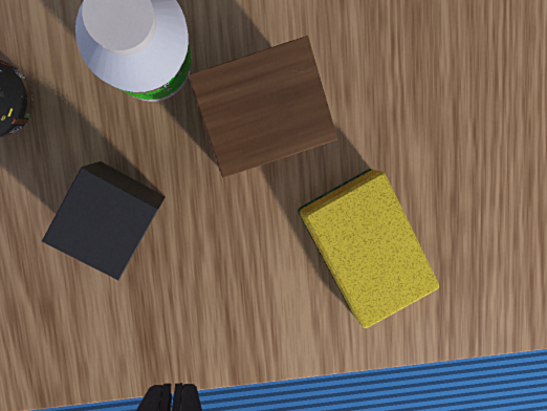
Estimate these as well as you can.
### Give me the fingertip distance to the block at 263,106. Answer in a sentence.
From the end effector fingertips to the block at 263,106 it is 16.7cm.

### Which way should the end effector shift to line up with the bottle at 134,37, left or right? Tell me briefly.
The bottle at 134,37 lies to the gripper's left.

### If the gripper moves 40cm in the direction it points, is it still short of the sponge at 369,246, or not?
Nope

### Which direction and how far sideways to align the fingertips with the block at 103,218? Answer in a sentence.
Laterally, the block at 103,218 lies away from the gripper tips by 5.7cm left.

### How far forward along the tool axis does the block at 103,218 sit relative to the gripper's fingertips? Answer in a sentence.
The block at 103,218 lies ahead of the gripper tips, along the gripper axis, by 16.8cm.

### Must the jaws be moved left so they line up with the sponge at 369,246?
Nope

